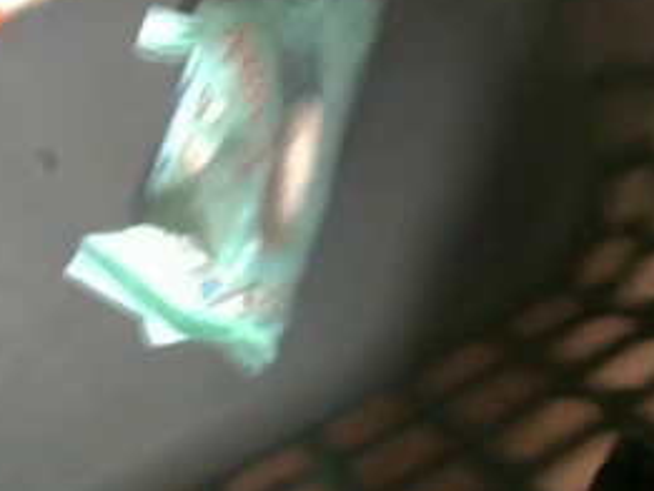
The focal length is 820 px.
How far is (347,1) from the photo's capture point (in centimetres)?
27.6

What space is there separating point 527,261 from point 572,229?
0.020 m

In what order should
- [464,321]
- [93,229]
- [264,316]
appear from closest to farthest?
[93,229], [264,316], [464,321]

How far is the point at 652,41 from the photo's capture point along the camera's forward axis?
10.26 inches

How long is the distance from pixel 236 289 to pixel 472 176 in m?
0.094

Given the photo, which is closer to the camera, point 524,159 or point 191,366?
point 191,366

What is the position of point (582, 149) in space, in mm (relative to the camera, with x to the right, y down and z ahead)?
(92, -36, 305)

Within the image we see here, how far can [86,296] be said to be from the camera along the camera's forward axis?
262 mm

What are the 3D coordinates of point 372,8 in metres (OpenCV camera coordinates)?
(0.015, -0.082, 0.280)

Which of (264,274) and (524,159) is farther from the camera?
(524,159)

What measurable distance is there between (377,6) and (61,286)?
143 millimetres

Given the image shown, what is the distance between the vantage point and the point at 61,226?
0.257 metres

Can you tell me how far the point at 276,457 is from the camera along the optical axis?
268mm

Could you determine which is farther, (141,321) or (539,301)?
(539,301)

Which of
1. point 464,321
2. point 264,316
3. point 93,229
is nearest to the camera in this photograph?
point 93,229

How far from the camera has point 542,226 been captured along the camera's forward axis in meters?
0.308

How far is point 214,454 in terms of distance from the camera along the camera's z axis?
0.276m

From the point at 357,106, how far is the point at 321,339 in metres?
0.082

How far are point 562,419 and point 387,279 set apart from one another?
0.259 ft

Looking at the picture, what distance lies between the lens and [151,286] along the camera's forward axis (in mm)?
268

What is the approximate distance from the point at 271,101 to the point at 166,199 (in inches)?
1.91

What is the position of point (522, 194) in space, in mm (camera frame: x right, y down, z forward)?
(70, -19, 305)

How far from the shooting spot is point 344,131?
0.282 meters
